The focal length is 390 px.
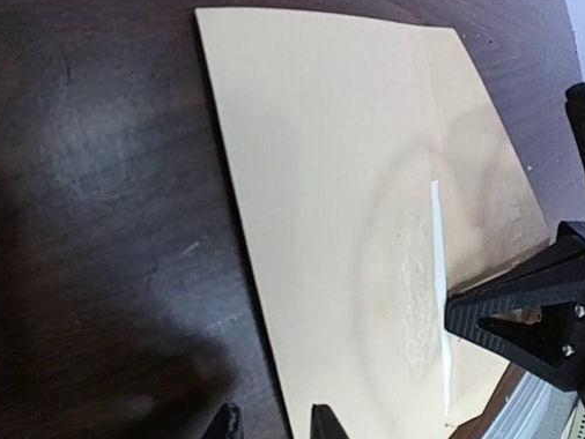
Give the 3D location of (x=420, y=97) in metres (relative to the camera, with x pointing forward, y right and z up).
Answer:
(0.154, 0.055, 0.051)

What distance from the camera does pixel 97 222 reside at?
8.1cm

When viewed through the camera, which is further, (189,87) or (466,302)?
(466,302)

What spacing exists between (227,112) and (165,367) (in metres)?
0.07

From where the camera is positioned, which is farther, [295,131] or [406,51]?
[406,51]

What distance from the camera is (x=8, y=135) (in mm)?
67

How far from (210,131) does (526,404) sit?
38.3 centimetres

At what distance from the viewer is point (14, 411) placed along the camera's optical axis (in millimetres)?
67

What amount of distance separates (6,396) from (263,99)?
0.334ft

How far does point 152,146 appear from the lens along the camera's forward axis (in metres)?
0.09

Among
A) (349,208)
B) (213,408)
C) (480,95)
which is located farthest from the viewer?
(480,95)

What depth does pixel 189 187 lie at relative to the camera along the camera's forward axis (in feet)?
0.31

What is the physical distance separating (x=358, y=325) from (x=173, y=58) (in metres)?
0.10

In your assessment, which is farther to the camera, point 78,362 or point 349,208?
point 349,208

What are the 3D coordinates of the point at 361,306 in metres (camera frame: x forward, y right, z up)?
(0.135, 0.025, -0.031)

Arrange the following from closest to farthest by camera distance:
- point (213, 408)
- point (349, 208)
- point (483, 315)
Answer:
point (213, 408), point (349, 208), point (483, 315)

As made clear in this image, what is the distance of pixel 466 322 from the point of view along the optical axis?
164 millimetres

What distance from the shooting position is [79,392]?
0.08 meters

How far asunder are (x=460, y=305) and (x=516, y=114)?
0.15 m

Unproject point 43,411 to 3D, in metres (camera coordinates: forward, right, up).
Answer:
(0.072, -0.059, -0.046)

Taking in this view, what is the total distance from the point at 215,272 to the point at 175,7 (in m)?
0.07

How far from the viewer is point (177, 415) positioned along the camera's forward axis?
0.308 feet

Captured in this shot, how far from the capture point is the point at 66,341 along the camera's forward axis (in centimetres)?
7.6
